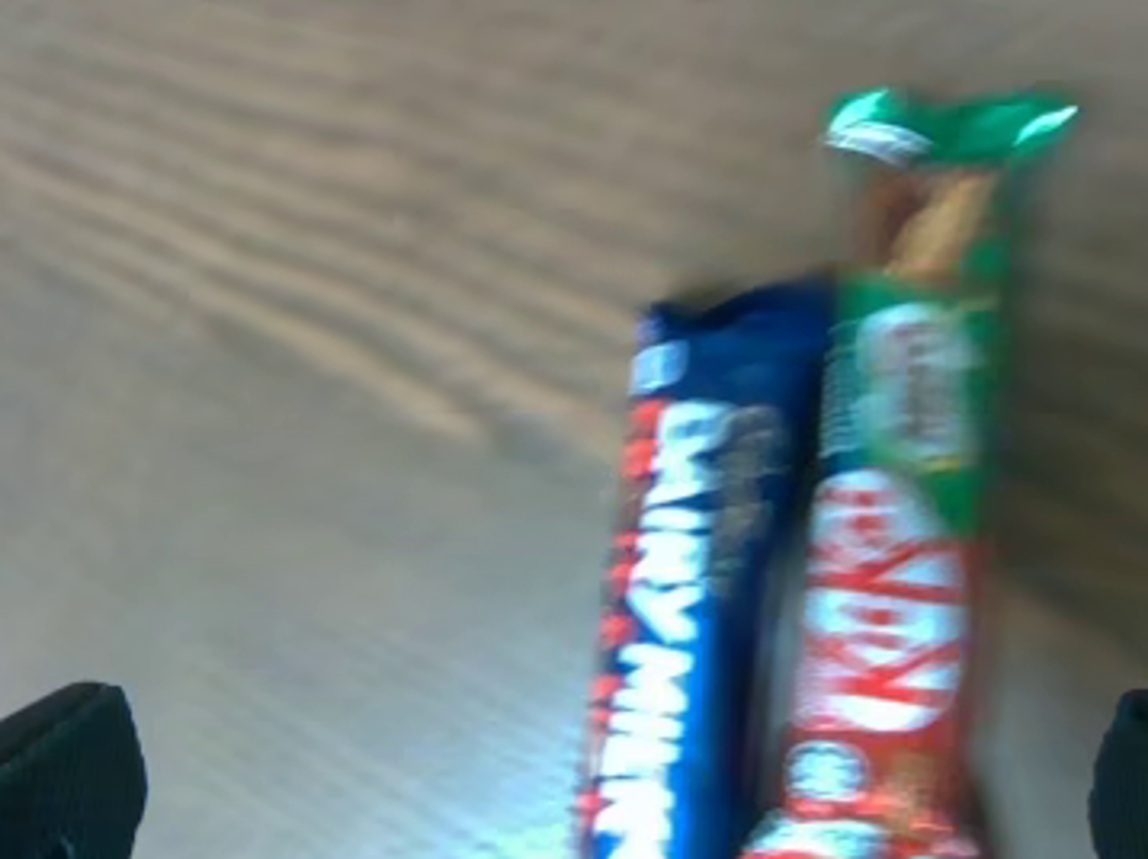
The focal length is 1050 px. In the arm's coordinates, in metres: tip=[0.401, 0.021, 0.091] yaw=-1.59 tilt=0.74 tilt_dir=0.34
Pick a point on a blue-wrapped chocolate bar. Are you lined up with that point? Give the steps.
Blue-wrapped chocolate bar: pixel (684, 597)
Spot straight below the gripper: (750, 689)
Offset right in the picture ≈ -0.009 m
Offset up in the picture ≈ 0.015 m
Picture right, in the arm's axes = (cos(yaw), sin(yaw)) = (cos(-1.59), sin(-1.59)) = (-0.019, -1.000)
Picture up, in the arm's axes = (-sin(yaw), cos(yaw)) = (1.000, -0.019)
Move = offset right · picture right + offset up · picture up = -0.009 · (-0.019, -1.000) + 0.015 · (1.000, -0.019) = (0.015, 0.009) m
Target = tip + move = (0.401, 0.021) + (0.015, 0.009) = (0.416, 0.030) m
Distance to move = √(0.015² + 0.009²) = 0.017 m
Lined up (within 0.02 m)? 0.017 < 0.02, so yes
